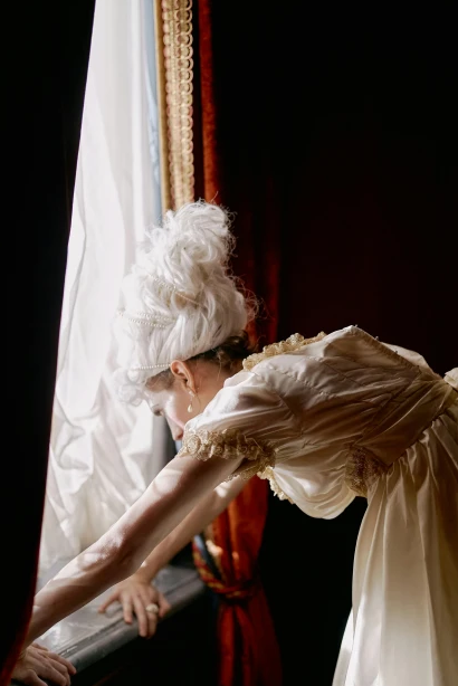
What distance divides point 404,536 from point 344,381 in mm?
276

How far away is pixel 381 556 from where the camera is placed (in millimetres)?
1132

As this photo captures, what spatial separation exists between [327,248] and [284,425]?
41.0 inches

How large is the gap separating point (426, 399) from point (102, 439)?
0.72 meters

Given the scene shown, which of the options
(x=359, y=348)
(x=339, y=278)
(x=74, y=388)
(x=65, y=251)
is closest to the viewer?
(x=65, y=251)

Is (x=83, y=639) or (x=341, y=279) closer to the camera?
(x=83, y=639)

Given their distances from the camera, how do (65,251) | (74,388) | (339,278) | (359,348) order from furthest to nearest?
1. (339,278)
2. (74,388)
3. (359,348)
4. (65,251)

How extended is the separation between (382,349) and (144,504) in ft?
1.61

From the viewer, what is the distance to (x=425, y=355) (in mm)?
2072

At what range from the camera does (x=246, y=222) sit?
1666 millimetres

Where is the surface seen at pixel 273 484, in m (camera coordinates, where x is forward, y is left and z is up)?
(1.35, -0.09, -0.28)

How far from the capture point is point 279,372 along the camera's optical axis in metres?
1.09

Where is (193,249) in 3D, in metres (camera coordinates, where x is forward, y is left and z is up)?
(1.28, 0.07, 0.18)

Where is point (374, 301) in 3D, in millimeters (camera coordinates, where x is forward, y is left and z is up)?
(2030, -441, 126)

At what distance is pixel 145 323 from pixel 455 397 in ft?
1.93

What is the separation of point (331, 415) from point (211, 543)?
2.07ft

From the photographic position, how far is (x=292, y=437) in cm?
107

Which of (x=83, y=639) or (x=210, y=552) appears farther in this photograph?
(x=210, y=552)

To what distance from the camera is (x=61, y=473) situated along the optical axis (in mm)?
1419

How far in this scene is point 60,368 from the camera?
54.3 inches

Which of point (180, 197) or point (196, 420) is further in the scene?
point (180, 197)

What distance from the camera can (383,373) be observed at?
117 centimetres

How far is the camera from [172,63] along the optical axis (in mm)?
1496
